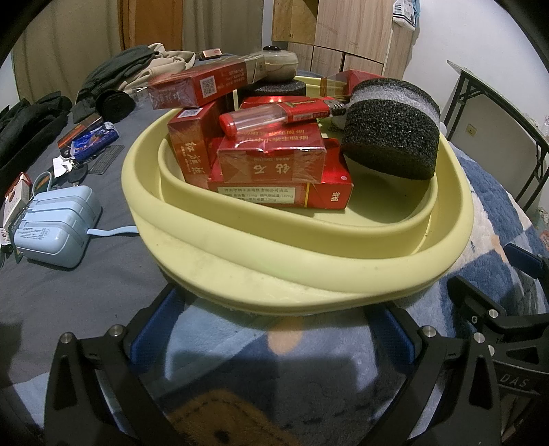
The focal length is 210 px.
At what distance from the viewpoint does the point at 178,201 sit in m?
0.103

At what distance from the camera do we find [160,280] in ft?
0.334

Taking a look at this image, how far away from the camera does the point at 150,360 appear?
0.206 feet

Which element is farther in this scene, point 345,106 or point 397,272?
point 345,106

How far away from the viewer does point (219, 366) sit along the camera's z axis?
0.244 feet

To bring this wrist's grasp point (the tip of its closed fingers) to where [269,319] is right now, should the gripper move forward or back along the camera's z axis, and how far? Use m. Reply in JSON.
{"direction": "back", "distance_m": 0.042}

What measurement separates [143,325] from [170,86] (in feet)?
0.429

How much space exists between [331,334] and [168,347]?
0.075 meters

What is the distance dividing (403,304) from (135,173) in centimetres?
16.2

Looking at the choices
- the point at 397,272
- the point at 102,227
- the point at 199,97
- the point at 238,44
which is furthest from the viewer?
the point at 238,44

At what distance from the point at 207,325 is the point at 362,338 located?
0.239 ft

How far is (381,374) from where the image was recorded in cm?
7.1

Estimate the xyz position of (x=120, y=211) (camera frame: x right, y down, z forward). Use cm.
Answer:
(-11.7, -1.0, 13.3)

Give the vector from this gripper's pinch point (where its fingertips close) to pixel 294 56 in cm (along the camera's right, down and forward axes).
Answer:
(2.0, -18.6, 1.6)

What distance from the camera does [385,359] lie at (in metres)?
0.076

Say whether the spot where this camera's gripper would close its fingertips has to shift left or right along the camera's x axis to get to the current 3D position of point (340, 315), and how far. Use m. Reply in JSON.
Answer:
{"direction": "right", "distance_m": 0.032}

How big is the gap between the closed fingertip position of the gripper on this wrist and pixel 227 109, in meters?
0.120

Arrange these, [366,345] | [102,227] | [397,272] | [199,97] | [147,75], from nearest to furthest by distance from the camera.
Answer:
1. [397,272]
2. [366,345]
3. [199,97]
4. [102,227]
5. [147,75]

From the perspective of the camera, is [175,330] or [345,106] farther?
[345,106]

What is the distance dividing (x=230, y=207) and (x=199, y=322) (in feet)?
0.179

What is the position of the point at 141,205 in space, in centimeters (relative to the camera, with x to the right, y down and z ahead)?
(-5.9, -0.9, 8.3)

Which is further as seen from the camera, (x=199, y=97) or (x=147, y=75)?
(x=147, y=75)

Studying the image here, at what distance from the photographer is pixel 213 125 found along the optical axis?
0.377 ft

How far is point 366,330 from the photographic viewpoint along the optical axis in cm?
8.6

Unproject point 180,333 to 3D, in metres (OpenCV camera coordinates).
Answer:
(-0.043, 0.050, 0.082)

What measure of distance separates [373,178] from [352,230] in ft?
0.266

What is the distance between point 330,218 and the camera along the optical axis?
120 millimetres
